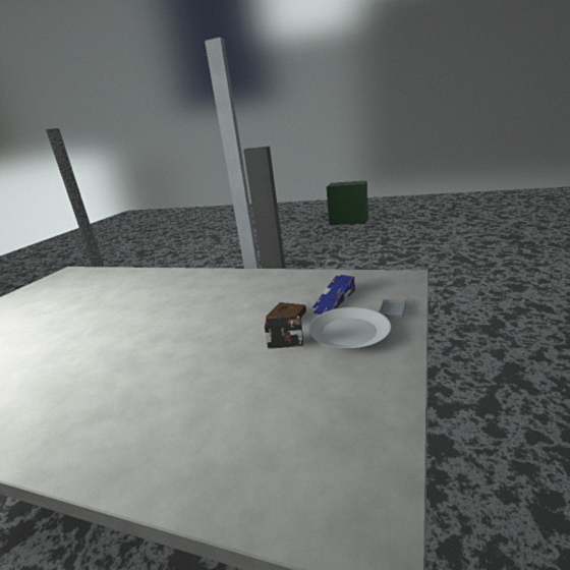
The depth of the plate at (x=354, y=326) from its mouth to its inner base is 1.1 centimeters.
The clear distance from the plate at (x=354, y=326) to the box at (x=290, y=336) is 1.3 centimeters.
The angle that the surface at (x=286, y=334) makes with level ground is 90°.
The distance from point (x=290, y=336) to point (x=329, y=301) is 17.4 centimeters.
